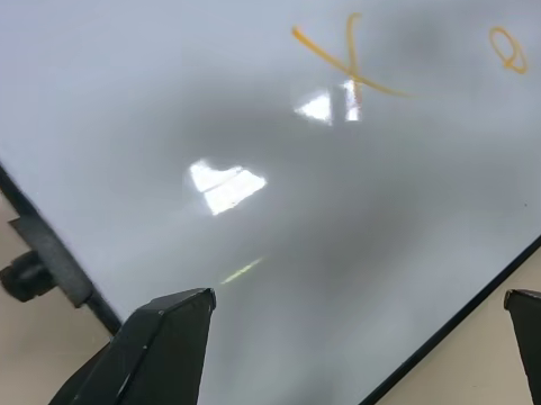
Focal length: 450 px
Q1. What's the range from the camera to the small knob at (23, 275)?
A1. Approx. 5.0 inches.

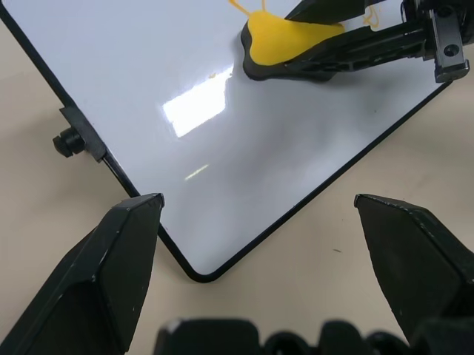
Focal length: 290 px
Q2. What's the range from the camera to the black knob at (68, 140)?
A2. Approx. 5.4 inches.

